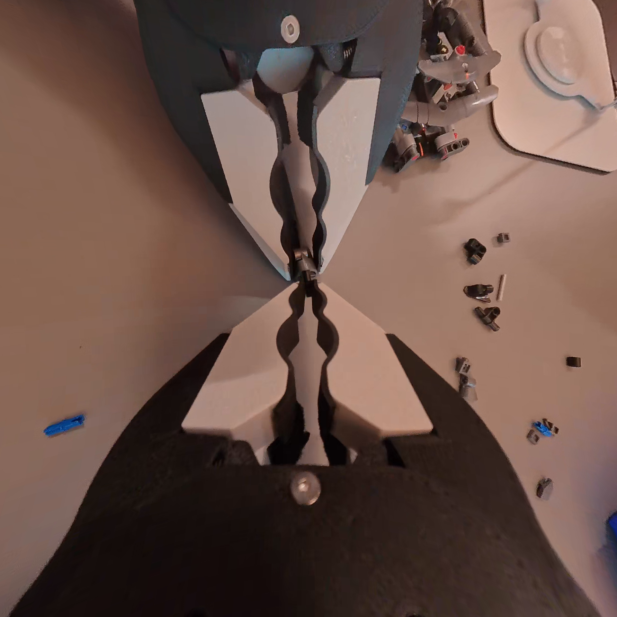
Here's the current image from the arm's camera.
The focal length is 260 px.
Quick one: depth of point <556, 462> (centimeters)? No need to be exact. 21 cm
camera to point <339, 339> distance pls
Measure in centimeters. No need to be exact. 9 cm
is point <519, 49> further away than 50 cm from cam nope
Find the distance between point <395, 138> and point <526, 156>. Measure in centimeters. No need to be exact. 16 cm
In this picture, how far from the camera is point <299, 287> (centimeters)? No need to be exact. 12 cm
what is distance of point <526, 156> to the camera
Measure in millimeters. 248 mm
